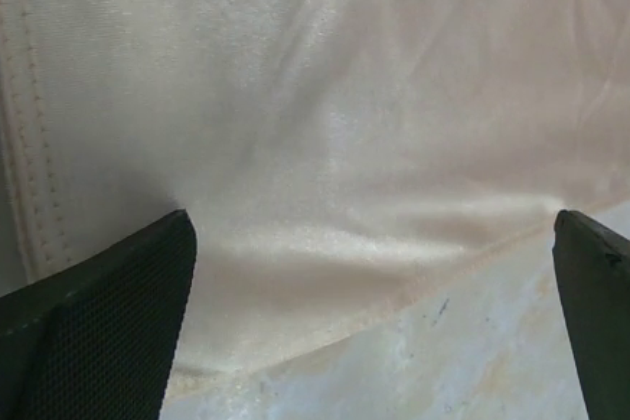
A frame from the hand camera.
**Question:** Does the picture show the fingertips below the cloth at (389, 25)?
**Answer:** Yes.

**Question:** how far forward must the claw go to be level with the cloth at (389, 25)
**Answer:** Approx. 6.2 centimeters.

